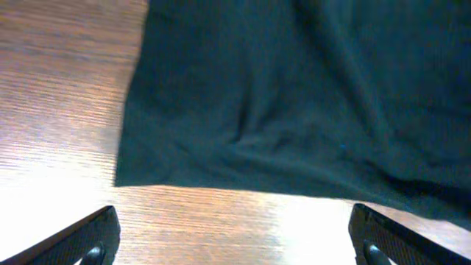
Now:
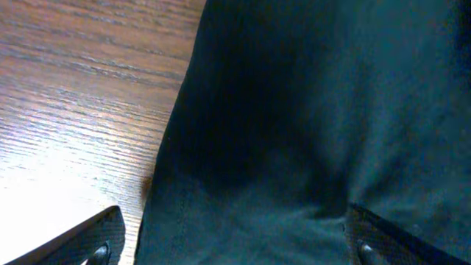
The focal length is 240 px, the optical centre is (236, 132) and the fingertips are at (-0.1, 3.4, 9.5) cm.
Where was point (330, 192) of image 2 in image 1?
[240, 123]
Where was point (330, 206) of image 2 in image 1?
[242, 133]
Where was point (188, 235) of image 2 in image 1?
[148, 156]
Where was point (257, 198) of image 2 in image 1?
[191, 127]
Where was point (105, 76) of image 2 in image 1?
[88, 61]
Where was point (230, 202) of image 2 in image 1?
[174, 130]
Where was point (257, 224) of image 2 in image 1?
[194, 147]
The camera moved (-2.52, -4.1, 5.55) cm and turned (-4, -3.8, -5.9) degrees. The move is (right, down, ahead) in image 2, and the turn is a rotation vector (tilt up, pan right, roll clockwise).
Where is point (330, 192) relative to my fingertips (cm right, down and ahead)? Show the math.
Match in image 1: (240, 123)
Lens distortion: small
Without the rotation = (240, 123) rotated by (4, 3.8, 5.9) degrees = (258, 107)
Disparity in y = 107 - 192 = -85 px
Pixels from centre = 107 - 132 = -25 px
Depth = (focal length * move down - pixels from centre * move ahead) / disparity = (240 * (-4.1) - (-25) * 5.55) / (-85) = (-984 - (-138.75)) / (-85) = -845.25 / (-85) = 9.9 cm
Right of the camera = (x - centre x) * depth / focal length = (330 - 236) * 9.9 / 240 = 3.9 cm
Down from the camera = (y - centre y) * depth / focal length = (192 - 132) * 9.9 / 240 = 2.5 cm
From the fingertips = (right, down, depth) - fingertips = (3.9, 2.5, 9.9) - (-0.1, 3.4, 9.5) = (4.0, -0.9, 0.4) cm
Between the fingers? maybe
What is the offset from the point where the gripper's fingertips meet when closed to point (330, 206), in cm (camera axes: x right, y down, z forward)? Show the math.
Match in image 1: (242, 133)
Lens distortion: small
Without the rotation = (242, 133) rotated by (4, 3.8, 5.9) degrees = (259, 118)
Disparity in y = 118 - 206 = -88 px
Pixels from centre = 118 - 132 = -14 px
Depth = (focal length * move down - pixels from centre * move ahead) / disparity = (240 * (-4.1) - (-14) * 5.55) / (-88) = (-984 - (-77.7)) / (-88) = -906.3 / (-88) = 10.3 cm
Right of the camera = (x - centre x) * depth / focal length = (330 - 236) * 10.3 / 240 = 4.0 cm
Down from the camera = (y - centre y) * depth / focal length = (206 - 132) * 10.3 / 240 = 3.2 cm
From the fingertips = (right, down, depth) - fingertips = (4.0, 3.2, 10.3) - (-0.1, 3.4, 9.5) = (4.1, -0.2, 0.8) cm
Between the fingers? maybe
